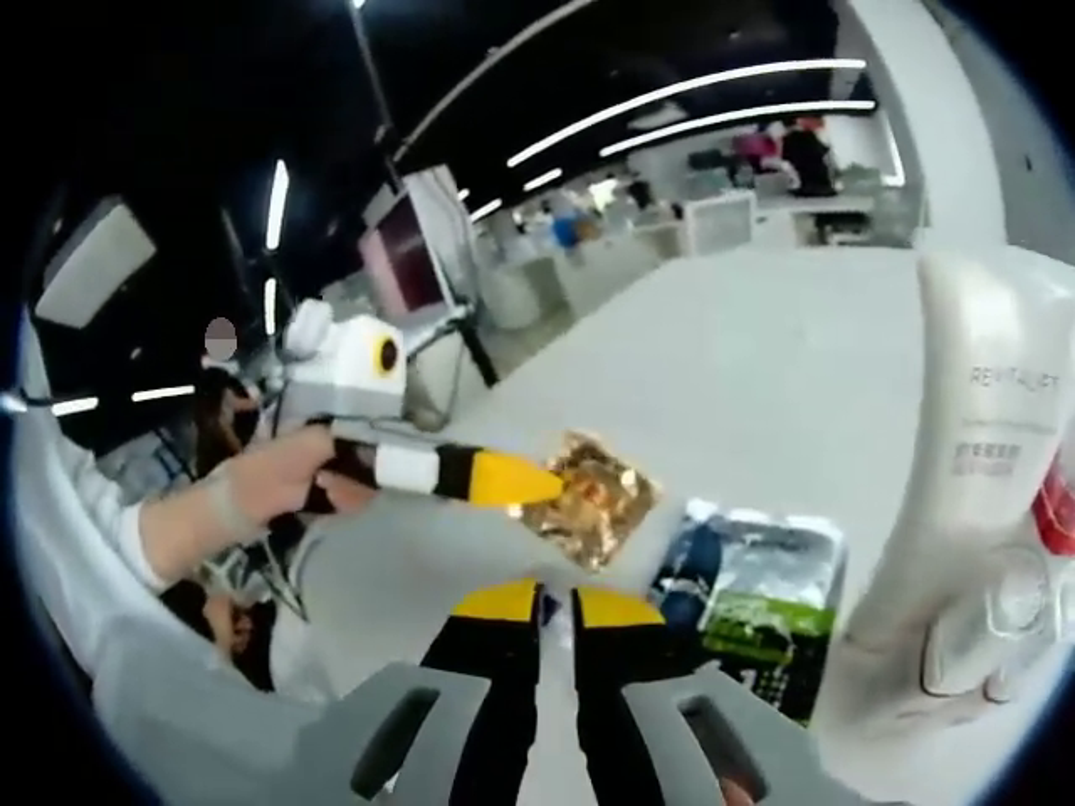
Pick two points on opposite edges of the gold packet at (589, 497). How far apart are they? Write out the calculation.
True size: about 5.7 cm
Edge pixels: (556, 543), (618, 459)
Apparent size = sqrt((618 - 556)^2 + (543 - 459)^2) = 104 px
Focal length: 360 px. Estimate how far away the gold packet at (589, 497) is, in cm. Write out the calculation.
Distance = focal length * true size / apparent size = 360 * 5.7 / 104 = 19.7 cm
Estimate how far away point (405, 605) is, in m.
0.251
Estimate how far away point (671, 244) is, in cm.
233.5
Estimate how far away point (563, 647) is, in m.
0.184
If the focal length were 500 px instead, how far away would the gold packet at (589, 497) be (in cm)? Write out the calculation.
Distance = focal length * true size / apparent size = 500 * 5.7 / 104 = 27.4 cm
